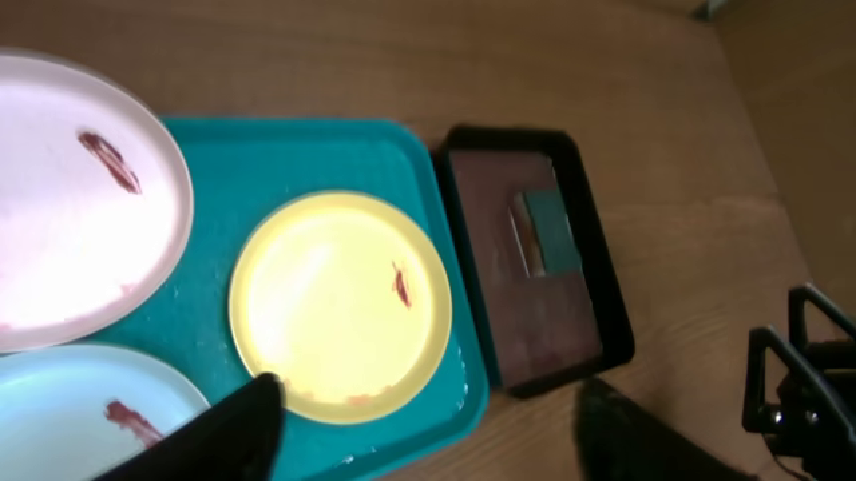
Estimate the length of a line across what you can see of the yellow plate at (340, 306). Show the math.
Actual size ≈ 18.7 cm
Opposite edges: (259, 227), (424, 386)
Size in pixels = √((424 - 259)² + (386 - 227)²) = 229 px
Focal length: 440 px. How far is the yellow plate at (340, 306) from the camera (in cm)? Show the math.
Depth = focal length · actual size / size in pixels = 440 · 18.7 / 229 = 35.9 cm
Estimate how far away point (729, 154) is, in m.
0.785
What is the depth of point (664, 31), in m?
0.795
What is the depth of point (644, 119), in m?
0.679
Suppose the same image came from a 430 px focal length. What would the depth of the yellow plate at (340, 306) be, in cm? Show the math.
Depth = focal length · actual size / size in pixels = 430 · 18.7 / 229 = 35.1 cm
